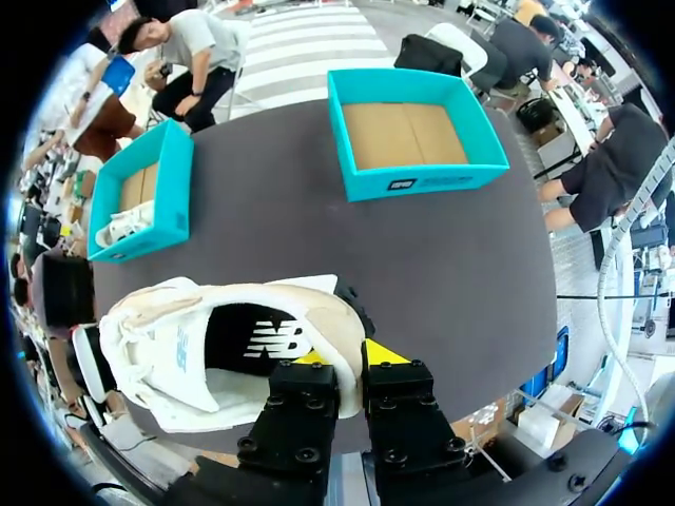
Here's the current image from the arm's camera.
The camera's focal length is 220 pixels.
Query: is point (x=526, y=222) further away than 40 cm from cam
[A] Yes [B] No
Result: [A] Yes
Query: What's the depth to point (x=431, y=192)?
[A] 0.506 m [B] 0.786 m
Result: [A] 0.506 m
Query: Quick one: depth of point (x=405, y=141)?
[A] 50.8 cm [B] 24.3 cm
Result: [A] 50.8 cm
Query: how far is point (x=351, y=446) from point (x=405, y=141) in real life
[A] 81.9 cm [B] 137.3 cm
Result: [A] 81.9 cm
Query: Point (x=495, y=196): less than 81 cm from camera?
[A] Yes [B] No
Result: [A] Yes
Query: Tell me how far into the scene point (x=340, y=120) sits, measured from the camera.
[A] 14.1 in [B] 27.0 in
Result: [A] 14.1 in
